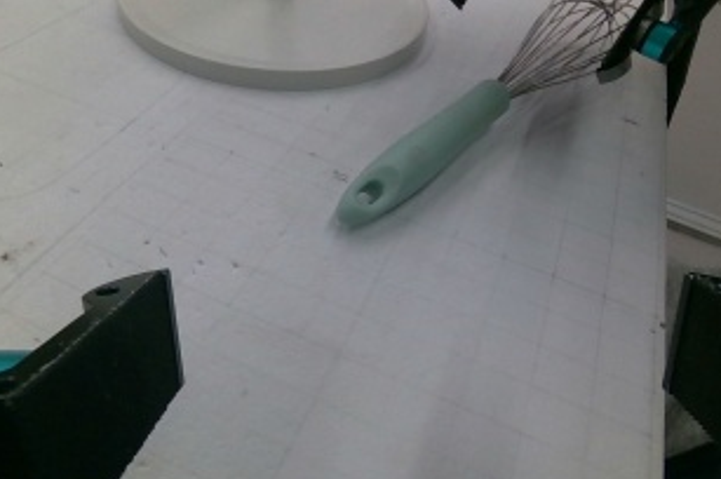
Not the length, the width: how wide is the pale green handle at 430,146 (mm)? 24 millimeters
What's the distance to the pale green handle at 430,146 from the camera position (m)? 0.245 meters
